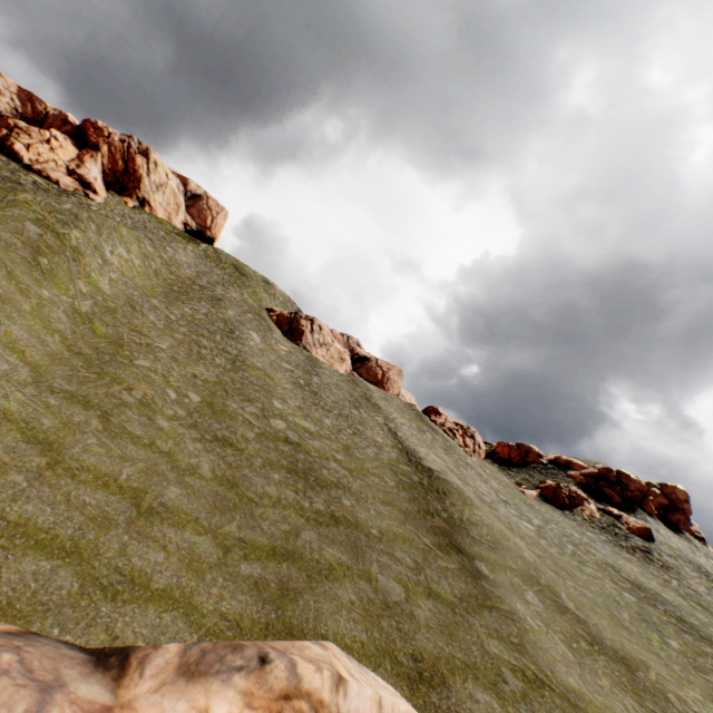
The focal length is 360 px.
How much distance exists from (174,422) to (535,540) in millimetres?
27412

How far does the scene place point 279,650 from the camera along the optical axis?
6953mm

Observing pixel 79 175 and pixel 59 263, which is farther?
pixel 79 175

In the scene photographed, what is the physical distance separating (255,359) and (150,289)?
11483 millimetres

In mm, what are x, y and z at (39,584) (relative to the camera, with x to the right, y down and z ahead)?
(-7012, 5040, 7887)

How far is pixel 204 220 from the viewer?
7000 centimetres

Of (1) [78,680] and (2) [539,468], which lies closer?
(1) [78,680]

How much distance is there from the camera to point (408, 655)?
436 inches

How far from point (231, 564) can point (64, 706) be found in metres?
7.76

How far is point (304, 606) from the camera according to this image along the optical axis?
11.2 metres

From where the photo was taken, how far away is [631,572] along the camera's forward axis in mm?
31828

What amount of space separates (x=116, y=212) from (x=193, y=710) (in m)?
60.5

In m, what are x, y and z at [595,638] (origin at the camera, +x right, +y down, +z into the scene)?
(11.34, 13.41, 16.92)

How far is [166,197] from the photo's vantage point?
63.3 m

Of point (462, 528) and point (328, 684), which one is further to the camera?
point (462, 528)

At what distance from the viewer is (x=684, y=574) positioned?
120ft

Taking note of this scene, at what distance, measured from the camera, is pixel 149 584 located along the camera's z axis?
939 centimetres

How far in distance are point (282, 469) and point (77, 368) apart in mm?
10791

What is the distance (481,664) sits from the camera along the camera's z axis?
11836 millimetres

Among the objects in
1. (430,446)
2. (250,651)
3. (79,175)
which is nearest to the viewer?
(250,651)

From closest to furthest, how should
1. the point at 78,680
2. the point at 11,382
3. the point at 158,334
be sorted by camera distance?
the point at 78,680, the point at 11,382, the point at 158,334

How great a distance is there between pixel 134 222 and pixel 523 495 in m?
63.8

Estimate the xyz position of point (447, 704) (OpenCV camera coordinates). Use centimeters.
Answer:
(253, 971, 995)
